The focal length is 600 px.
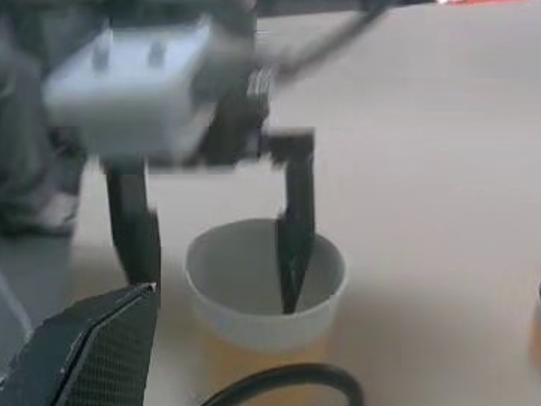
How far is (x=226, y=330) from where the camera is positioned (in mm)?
241

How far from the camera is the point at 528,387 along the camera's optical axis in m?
0.302

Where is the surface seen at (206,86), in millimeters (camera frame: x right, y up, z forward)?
(-18, 34, 178)

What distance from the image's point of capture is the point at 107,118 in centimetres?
16.7

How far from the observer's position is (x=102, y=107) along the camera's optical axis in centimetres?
16.6

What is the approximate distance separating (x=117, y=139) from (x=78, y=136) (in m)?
0.012

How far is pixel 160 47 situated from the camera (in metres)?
0.182

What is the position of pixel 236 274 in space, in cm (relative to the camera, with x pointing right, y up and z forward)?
(-1.5, -3.3, 27.6)

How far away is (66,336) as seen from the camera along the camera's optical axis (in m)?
0.073

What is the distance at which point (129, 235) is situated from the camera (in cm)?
25.8

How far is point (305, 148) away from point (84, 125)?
0.322 feet

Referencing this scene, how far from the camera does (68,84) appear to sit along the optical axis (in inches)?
6.71

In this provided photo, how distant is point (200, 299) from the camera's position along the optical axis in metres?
0.241

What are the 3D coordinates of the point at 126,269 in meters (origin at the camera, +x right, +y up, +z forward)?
(-0.063, -0.030, 0.266)

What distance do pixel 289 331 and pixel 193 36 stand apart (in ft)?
0.386
